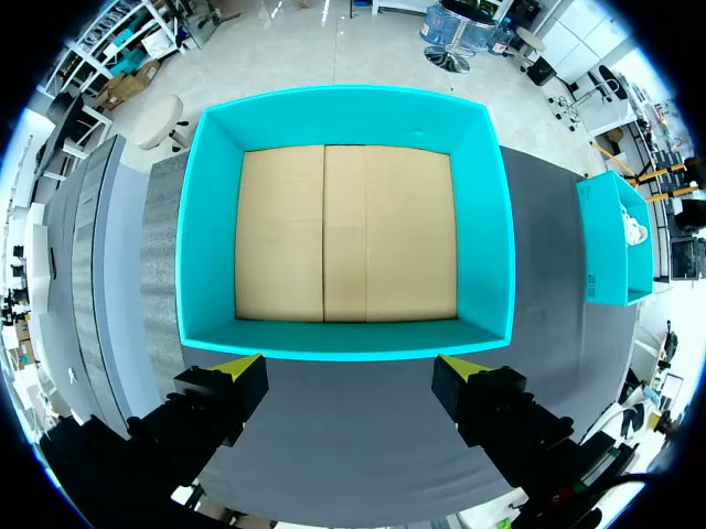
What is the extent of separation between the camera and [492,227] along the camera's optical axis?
0.789 ft

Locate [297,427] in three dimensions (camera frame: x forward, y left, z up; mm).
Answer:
(345, 97, -284)

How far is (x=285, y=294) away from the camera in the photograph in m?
0.34

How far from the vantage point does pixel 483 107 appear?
8.18 inches

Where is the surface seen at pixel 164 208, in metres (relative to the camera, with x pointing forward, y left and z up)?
(0.347, 0.375, 0.124)

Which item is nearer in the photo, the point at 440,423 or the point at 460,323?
the point at 460,323

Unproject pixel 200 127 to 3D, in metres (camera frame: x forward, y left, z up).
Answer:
(0.211, 0.194, 0.184)

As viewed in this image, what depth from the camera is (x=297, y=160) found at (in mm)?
340

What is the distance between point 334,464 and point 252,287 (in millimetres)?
382

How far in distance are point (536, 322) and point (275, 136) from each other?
1.894 feet

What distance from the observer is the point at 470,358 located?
13.55 inches

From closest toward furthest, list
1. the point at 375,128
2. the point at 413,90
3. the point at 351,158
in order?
the point at 413,90 < the point at 375,128 < the point at 351,158

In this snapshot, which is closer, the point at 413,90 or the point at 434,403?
the point at 413,90

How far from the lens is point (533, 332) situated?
13.63 inches

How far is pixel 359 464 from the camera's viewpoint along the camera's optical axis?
0.34 m

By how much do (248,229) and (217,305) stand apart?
5.07 inches

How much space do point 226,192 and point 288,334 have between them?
0.749 feet

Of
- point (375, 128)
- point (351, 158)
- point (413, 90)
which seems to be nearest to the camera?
point (413, 90)

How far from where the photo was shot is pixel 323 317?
0.34 meters

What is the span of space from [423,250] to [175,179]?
49.0cm

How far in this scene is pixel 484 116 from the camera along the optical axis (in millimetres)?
209

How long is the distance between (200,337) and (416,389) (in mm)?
333
